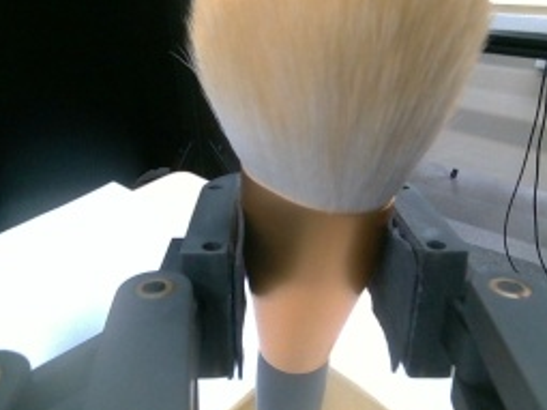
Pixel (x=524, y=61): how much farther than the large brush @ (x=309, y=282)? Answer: 1.086 m
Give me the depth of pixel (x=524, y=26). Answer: 0.884 m
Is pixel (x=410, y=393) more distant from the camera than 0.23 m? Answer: Yep
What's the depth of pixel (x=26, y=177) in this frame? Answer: 0.825 m
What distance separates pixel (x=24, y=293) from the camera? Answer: 0.418 m
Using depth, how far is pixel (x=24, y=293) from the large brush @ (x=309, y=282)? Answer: 0.407 m
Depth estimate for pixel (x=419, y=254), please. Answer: 0.075 m
